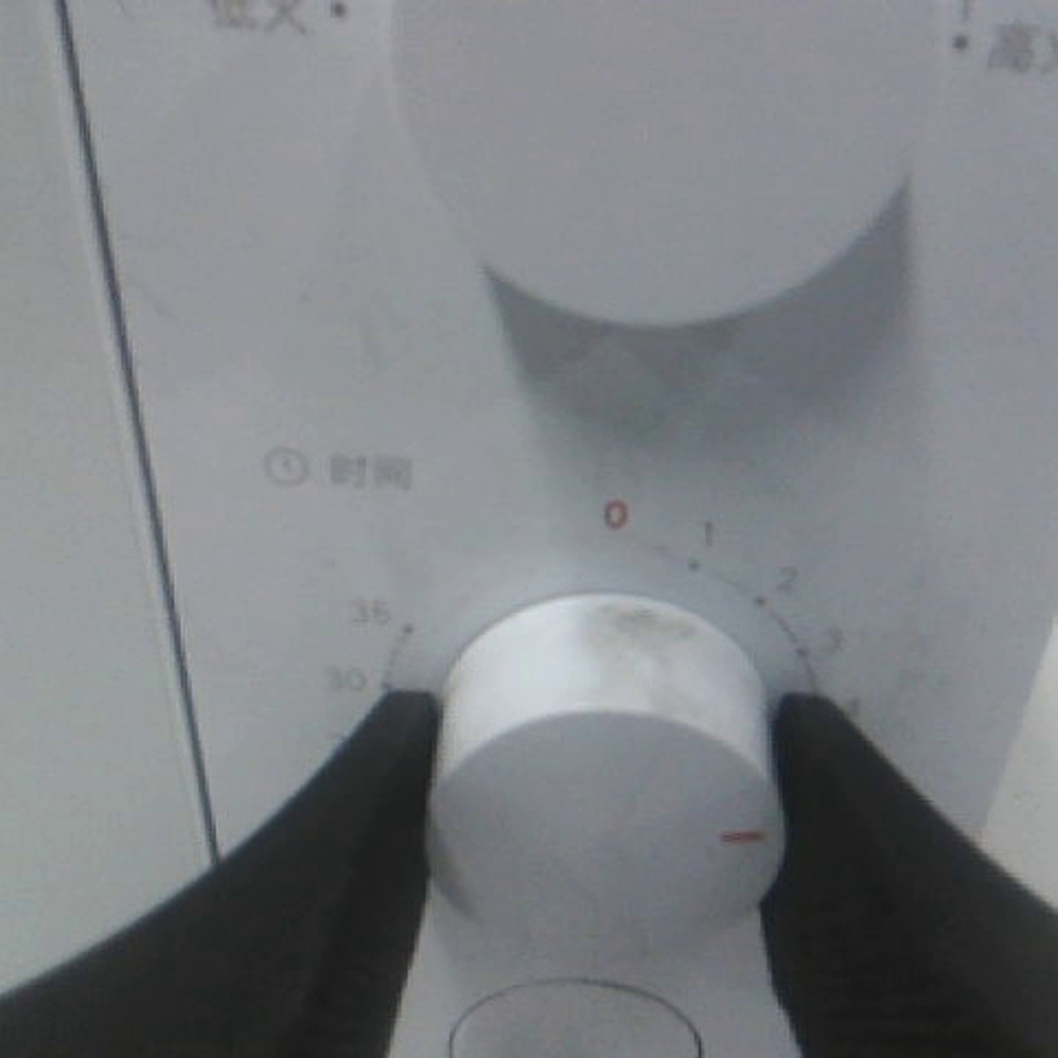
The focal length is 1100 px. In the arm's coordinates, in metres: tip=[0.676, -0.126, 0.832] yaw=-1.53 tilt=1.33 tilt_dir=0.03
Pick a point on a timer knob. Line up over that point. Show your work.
Timer knob: at (596, 805)
Going straight down, the gripper lands at: (600, 770)
Offset right in the picture ≈ -0.002 m
Offset up in the picture ≈ -0.013 m
Picture right, in the arm's axes = (cos(yaw), sin(yaw)) = (cos(-1.53), sin(-1.53)) = (0.041, -0.999)
Picture up, in the arm's axes = (-sin(yaw), cos(yaw)) = (0.999, 0.041)
Move = offset right × picture right + offset up × picture up = -0.002 × (0.041, -0.999) + (-0.013) × (0.999, 0.041) = (-0.013, 0.001) m
Target = tip + move = (0.676, -0.126) + (-0.013, 0.001) = (0.663, -0.125) m
Distance to move = √((-0.013)² + 0.001²) = 0.013 m
Lined up already (within 0.02 m)? 0.013 < 0.02, so yes
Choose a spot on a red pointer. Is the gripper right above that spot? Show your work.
Red pointer: at (737, 836)
Going straight down, the gripper lands at: (600, 770)
Offset right in the picture ≈ 0.012 m
Offset up in the picture ≈ -0.014 m
Picture right, in the arm's axes = (cos(yaw), sin(yaw)) = (cos(-1.53), sin(-1.53)) = (0.041, -0.999)
Picture up, in the arm's axes = (-sin(yaw), cos(yaw)) = (0.999, 0.041)
Move = offset right × picture right + offset up × picture up = 0.012 × (0.041, -0.999) + (-0.014) × (0.999, 0.041) = (-0.013, -0.013) m
Target = tip + move = (0.676, -0.126) + (-0.013, -0.013) = (0.663, -0.139) m
Distance to move = √((-0.013)² + (-0.013)²) = 0.018 m
Lined up (within 0.02 m)? 0.018 < 0.02, so yes
